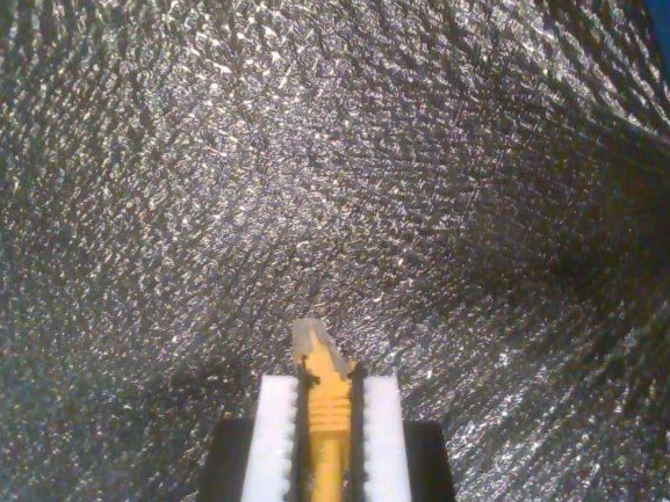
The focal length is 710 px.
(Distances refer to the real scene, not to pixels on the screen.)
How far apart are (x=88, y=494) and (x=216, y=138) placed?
0.168 m

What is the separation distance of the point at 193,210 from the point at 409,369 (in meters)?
0.123

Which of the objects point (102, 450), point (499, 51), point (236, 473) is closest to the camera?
point (236, 473)

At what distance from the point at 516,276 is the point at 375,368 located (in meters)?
0.078

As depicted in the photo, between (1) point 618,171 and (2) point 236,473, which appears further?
(1) point 618,171

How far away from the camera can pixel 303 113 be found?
335 mm

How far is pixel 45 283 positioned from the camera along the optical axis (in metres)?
0.321

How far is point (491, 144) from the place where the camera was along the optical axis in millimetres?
337

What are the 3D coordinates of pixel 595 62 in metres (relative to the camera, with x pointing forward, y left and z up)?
(0.344, -0.126, 0.092)

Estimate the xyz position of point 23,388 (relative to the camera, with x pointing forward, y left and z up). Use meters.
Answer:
(0.315, 0.137, -0.061)

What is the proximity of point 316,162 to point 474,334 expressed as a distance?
0.354ft

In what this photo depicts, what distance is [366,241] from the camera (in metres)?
0.328

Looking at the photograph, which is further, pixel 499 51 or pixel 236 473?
pixel 499 51

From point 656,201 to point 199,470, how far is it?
0.799ft

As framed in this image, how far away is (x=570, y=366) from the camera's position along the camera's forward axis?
321 mm

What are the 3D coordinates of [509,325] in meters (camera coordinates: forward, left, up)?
(0.324, -0.079, -0.034)

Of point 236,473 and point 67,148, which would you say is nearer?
point 236,473

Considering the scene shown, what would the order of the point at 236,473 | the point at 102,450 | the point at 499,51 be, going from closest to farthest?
the point at 236,473 < the point at 102,450 < the point at 499,51

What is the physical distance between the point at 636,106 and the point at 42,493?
1.065 feet

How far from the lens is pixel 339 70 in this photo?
0.338 metres

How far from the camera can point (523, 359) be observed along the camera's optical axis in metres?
0.321

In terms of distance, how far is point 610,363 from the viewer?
32.2cm

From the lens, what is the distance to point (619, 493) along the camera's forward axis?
314mm
